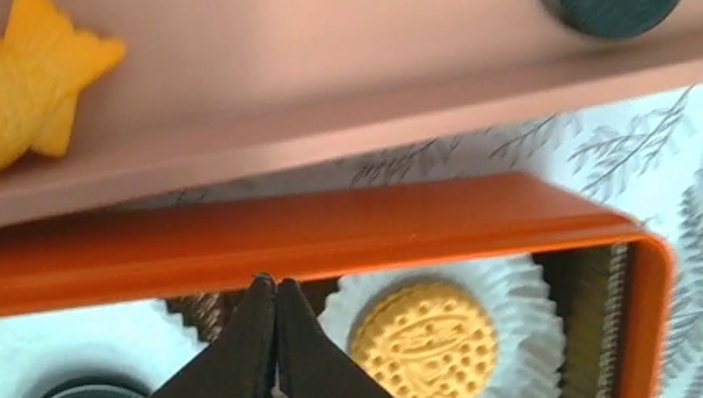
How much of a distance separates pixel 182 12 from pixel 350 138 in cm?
5.3

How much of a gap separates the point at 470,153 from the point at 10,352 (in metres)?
0.150

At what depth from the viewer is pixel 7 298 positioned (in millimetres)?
144

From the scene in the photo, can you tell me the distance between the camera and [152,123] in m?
0.179

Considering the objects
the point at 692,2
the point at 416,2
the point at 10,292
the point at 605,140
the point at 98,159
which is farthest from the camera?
the point at 605,140

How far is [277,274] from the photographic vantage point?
0.518 feet

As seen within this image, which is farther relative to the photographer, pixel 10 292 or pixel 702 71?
pixel 702 71

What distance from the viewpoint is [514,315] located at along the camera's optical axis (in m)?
0.231

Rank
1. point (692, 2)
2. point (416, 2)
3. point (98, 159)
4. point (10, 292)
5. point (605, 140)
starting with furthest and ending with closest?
point (605, 140) → point (692, 2) → point (416, 2) → point (98, 159) → point (10, 292)

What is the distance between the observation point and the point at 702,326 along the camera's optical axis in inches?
11.17

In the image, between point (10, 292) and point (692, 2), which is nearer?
point (10, 292)

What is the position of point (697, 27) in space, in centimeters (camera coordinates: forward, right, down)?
(22.4, 10.5, -5.2)

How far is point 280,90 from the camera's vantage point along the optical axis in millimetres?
188

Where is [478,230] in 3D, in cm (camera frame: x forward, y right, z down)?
(17.7, 3.1, 0.8)

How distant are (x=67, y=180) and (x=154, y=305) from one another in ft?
0.171

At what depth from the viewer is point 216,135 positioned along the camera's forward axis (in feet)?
0.593

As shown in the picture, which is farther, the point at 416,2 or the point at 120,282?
the point at 416,2

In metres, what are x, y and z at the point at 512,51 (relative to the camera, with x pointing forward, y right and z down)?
(0.207, 0.046, -0.042)

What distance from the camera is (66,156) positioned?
6.79 inches

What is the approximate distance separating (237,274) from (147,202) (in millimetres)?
50

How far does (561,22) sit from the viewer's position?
205 mm

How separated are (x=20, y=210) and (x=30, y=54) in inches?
1.40
